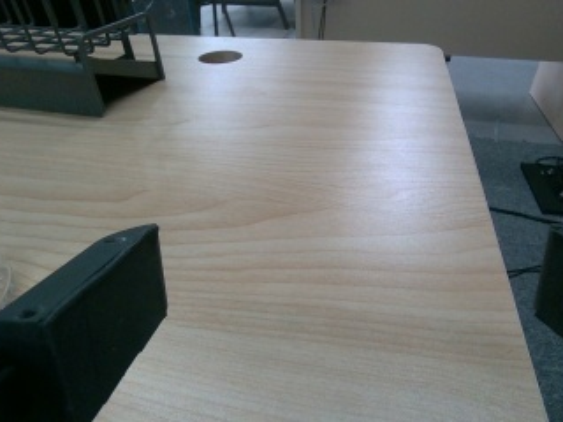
[request] Which one is farther, camera-wise: point (264,364) or point (18,130)?
[reply] point (18,130)
[request] Along the viewing direction, how far away is point (255,189) in m? Digits only.
[reply] 0.231
[request] How far is point (537,29) from me, looking through this camera in m? Digits only.
[reply] 1.320
[request] Compute the depth of point (377,387) in camera coordinates. In m, please. Digits only.
[reply] 0.132
